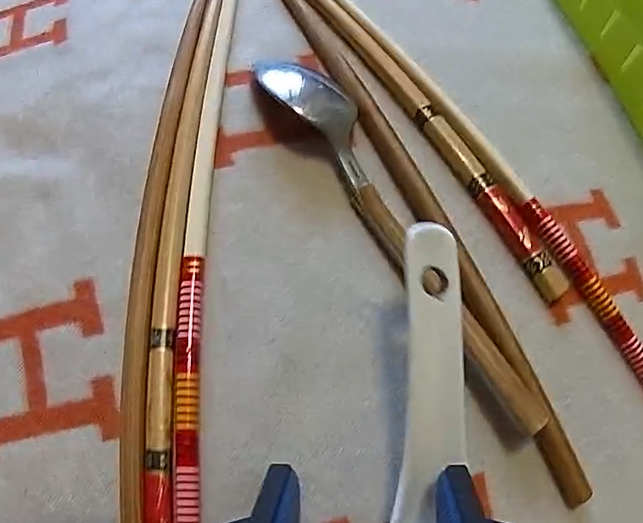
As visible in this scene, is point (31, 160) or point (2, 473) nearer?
point (2, 473)

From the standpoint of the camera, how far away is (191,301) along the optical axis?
0.441 feet

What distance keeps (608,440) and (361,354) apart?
8.3cm

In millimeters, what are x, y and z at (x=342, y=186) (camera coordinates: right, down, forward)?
(6, -23, 160)

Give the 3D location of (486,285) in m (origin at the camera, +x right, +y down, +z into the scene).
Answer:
(0.049, 0.006, 0.149)

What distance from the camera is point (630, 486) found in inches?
5.14

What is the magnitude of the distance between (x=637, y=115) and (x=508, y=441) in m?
0.15

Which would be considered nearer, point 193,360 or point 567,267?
point 193,360

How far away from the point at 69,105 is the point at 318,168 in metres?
0.09

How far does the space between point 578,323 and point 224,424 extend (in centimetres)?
11.2

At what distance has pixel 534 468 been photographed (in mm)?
130

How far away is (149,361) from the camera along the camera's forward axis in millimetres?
126

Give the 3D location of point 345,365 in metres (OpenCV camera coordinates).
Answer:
(0.006, 0.028, 0.137)

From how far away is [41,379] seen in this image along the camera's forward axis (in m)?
0.12

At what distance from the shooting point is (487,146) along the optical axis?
167mm

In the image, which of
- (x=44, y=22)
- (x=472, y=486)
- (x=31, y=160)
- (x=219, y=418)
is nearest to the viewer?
(x=472, y=486)

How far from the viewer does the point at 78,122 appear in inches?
6.30

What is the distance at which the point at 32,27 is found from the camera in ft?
0.59

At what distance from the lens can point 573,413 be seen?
13.9 centimetres

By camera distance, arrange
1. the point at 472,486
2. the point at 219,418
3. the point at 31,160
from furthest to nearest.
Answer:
1. the point at 31,160
2. the point at 219,418
3. the point at 472,486

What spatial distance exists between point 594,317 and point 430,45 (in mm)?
121

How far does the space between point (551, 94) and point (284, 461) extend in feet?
0.57

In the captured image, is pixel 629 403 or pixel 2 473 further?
pixel 629 403
